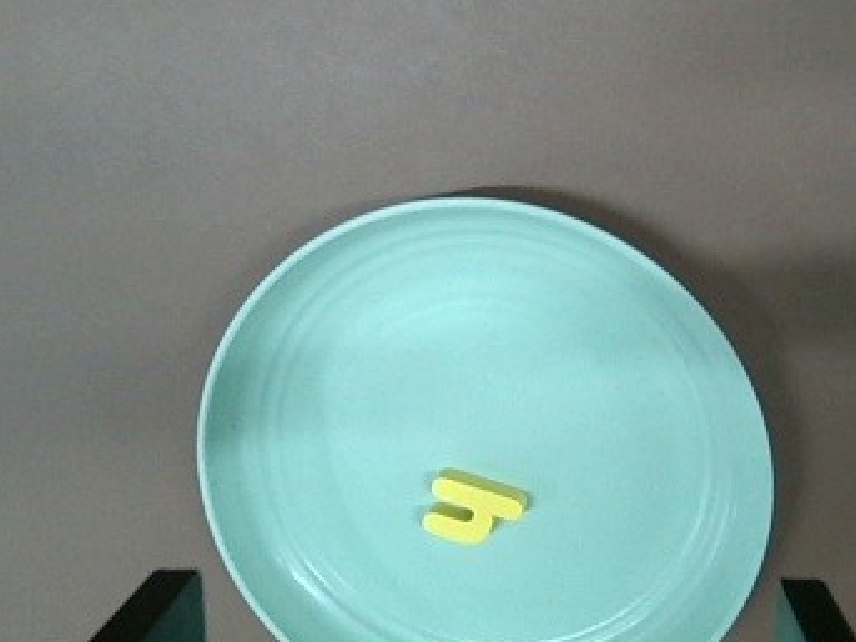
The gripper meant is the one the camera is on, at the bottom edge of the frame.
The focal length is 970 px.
(1) left or right for the matching pale mint-green plate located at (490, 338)
Solution: Left
(2) Distance from the jaw tips to the matching pale mint-green plate along the approach axis?
Solution: 17.8 centimeters
